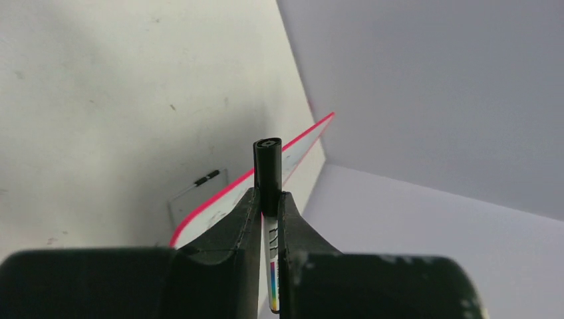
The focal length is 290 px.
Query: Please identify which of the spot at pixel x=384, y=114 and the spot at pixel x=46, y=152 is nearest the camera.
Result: spot at pixel x=46, y=152
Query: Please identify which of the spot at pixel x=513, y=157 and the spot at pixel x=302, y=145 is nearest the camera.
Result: spot at pixel x=302, y=145
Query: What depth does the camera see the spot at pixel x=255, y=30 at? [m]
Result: 0.591
